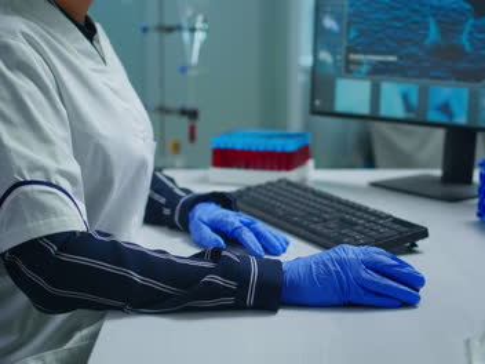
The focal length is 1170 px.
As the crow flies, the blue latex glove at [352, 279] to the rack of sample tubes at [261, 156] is 0.7 m.
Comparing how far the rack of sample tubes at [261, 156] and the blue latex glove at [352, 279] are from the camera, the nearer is the blue latex glove.
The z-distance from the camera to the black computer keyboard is 1.8 m.
